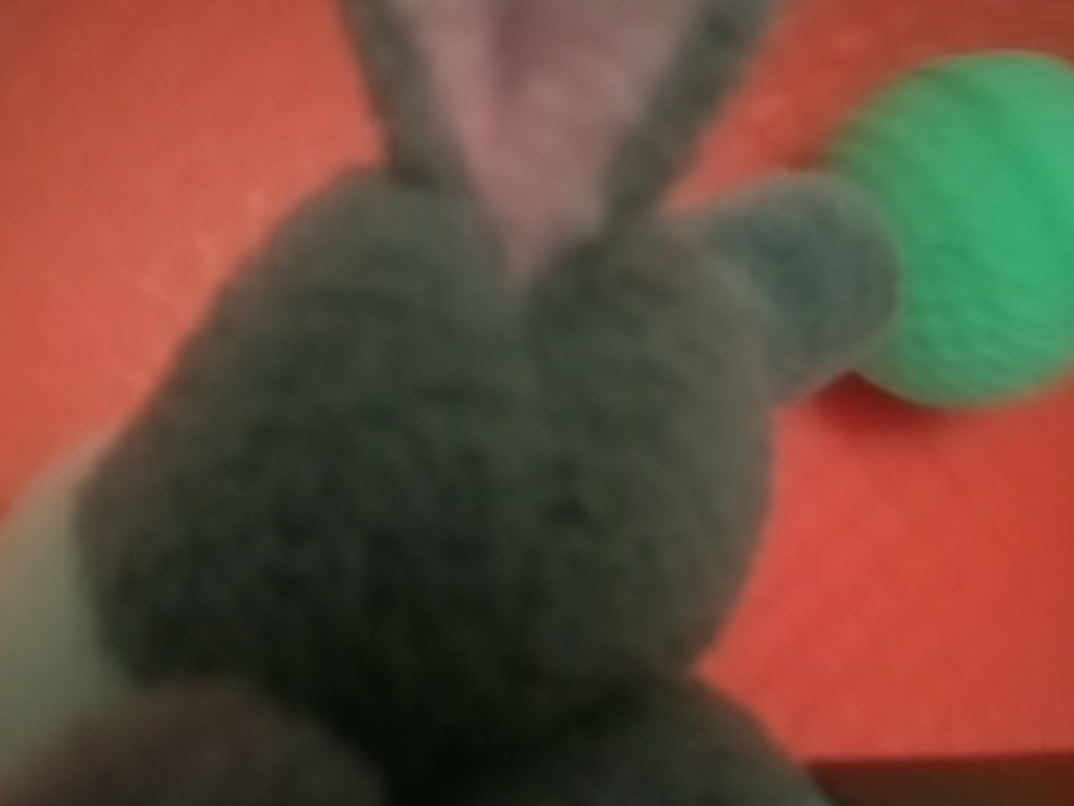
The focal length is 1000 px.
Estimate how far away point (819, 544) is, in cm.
13.8
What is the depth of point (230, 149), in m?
0.123
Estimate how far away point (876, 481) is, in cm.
13.9
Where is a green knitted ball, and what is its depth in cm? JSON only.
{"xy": [1009, 170], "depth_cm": 9.9}
